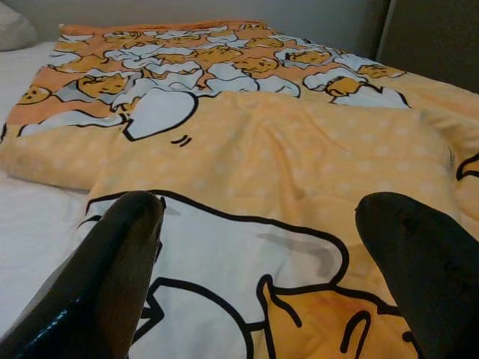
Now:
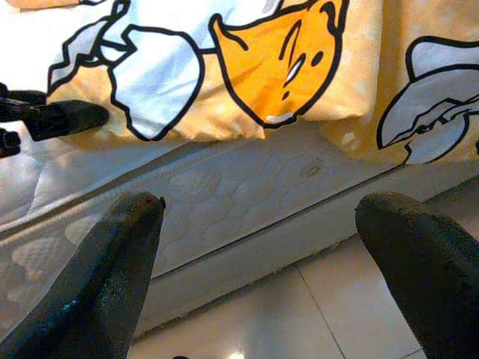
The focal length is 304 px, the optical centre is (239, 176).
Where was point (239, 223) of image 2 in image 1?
out of view
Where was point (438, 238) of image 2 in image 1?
on the gripper
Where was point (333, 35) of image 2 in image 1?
out of view
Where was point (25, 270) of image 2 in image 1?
out of view
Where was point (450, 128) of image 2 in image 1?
out of view
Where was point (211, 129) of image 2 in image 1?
out of view
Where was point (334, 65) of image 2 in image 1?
out of view
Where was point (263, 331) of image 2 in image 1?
out of view
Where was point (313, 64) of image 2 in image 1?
out of view
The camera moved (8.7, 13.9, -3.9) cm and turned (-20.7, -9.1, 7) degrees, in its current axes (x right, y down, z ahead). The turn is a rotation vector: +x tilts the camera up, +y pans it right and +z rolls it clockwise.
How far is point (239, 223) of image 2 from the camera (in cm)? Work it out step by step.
Match in image 1: out of view, so can't triangulate
Depth ≈ 45.8 cm
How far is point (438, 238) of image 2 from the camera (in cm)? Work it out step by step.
Match in image 1: it moves with the camera, so can't triangulate
Depth ≈ 6.9 cm
